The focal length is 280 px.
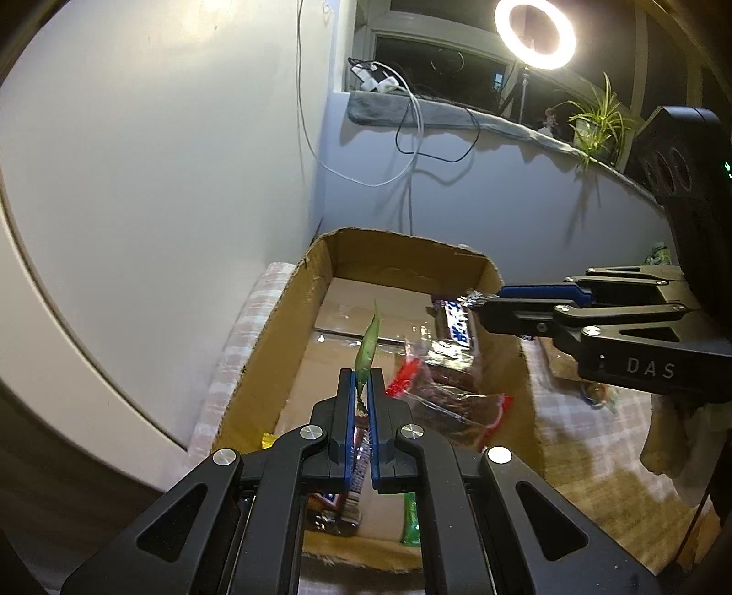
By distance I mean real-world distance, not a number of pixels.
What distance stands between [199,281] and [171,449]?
0.131 m

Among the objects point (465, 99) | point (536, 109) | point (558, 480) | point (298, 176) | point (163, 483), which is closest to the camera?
point (163, 483)

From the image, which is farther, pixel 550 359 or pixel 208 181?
pixel 550 359

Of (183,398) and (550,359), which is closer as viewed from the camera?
(183,398)

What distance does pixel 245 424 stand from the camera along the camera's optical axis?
5.61 inches

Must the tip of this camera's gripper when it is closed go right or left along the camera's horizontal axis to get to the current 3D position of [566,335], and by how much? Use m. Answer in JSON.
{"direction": "right", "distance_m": 0.085}

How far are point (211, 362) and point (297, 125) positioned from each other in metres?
0.352

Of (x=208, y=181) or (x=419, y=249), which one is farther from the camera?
(x=419, y=249)

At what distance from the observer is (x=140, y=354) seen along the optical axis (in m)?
0.128

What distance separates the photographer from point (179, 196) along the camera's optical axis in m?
0.149

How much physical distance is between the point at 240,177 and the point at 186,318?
0.463 feet

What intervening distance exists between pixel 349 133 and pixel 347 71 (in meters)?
0.217

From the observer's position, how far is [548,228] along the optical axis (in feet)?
2.119

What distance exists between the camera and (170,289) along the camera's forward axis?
0.158 meters

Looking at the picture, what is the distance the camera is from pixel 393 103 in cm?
49.4

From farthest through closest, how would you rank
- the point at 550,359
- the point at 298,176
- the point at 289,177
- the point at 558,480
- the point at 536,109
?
the point at 536,109
the point at 298,176
the point at 289,177
the point at 550,359
the point at 558,480

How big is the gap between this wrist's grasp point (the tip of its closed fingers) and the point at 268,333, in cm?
7.6

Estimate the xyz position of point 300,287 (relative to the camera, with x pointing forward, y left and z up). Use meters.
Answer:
(0.226, 0.049, 0.014)

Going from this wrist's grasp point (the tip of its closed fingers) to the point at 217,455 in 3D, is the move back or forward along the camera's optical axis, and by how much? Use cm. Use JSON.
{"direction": "back", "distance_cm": 6.7}

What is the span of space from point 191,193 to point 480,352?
0.889 feet

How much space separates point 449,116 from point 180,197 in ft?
1.920

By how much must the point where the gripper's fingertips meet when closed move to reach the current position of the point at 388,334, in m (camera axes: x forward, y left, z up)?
(0.123, -0.026, 0.007)

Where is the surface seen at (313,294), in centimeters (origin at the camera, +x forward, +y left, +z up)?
(25.3, 4.3, 0.9)

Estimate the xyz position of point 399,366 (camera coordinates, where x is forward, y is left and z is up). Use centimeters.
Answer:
(23.1, -3.3, -5.2)

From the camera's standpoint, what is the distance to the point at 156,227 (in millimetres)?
133

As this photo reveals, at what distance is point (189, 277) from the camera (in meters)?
0.179

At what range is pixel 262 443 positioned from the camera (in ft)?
0.522
